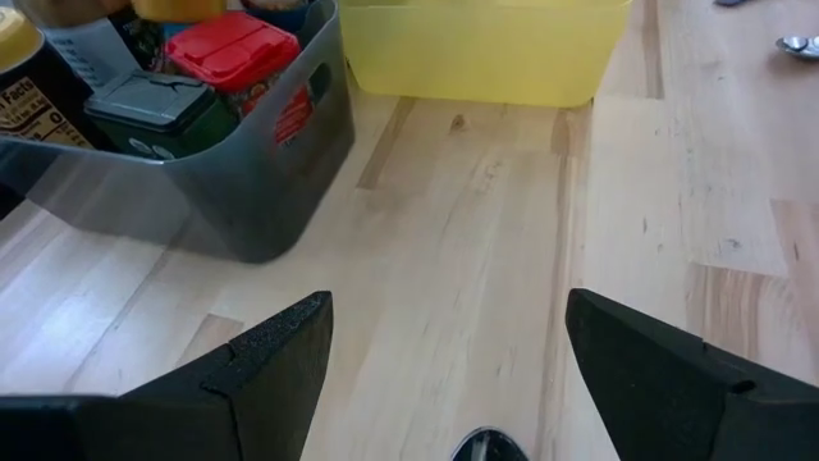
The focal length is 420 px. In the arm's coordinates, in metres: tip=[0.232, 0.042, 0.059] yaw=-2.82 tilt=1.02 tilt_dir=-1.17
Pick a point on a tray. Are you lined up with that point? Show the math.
Tray: pixel (486, 53)
Where the gripper would land if lowered straight down: (461, 395)
Gap right in the image ≈ 0.030 m
Gap up in the image ≈ 0.187 m
Image right, in the arm's axes = (cos(yaw), sin(yaw)) = (cos(-2.82), sin(-2.82)) = (-0.949, -0.316)
Image up, in the arm's axes = (-sin(yaw), cos(yaw)) = (0.316, -0.949)
Move = gap right × image right + gap up × image up = 0.030 × (-0.949, -0.316) + 0.187 × (0.316, -0.949) = (0.031, -0.187) m
Target = tip + move = (0.232, 0.042) + (0.031, -0.187) = (0.263, -0.145) m
Distance to move = √(0.031² + (-0.187)²) = 0.190 m
Lined up (within 0.02 m)? 0.190 ≥ 0.02, so no
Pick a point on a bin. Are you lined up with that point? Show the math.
Bin: pixel (219, 192)
Where the gripper would land if lowered straight down: (461, 395)
Gap right in the image ≈ -0.096 m
Gap up in the image ≈ 0.070 m
Image right, in the arm's axes = (cos(yaw), sin(yaw)) = (cos(-2.82), sin(-2.82)) = (-0.949, -0.316)
Image up, in the arm's axes = (-sin(yaw), cos(yaw)) = (0.316, -0.949)
Move = gap right × image right + gap up × image up = -0.096 × (-0.949, -0.316) + 0.070 × (0.316, -0.949) = (0.113, -0.036) m
Target = tip + move = (0.232, 0.042) + (0.113, -0.036) = (0.345, 0.006) m
Distance to move = √(0.113² + (-0.036)²) = 0.119 m
Lined up (within 0.02 m)? 0.119 ≥ 0.02, so no
